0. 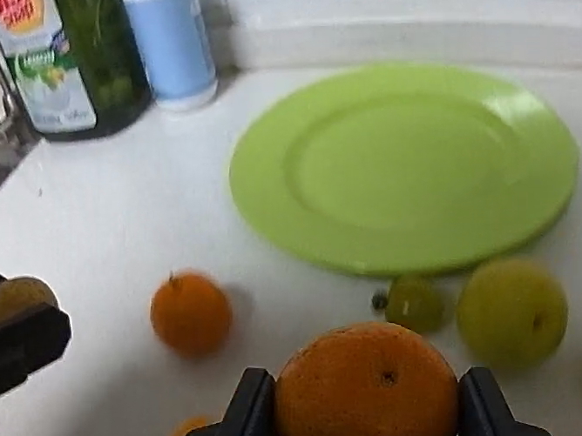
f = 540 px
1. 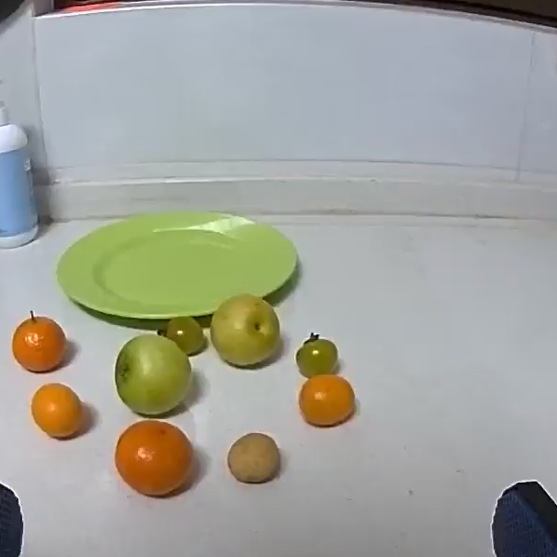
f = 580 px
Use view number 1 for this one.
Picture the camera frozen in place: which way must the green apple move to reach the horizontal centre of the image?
right
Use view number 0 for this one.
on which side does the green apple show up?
right
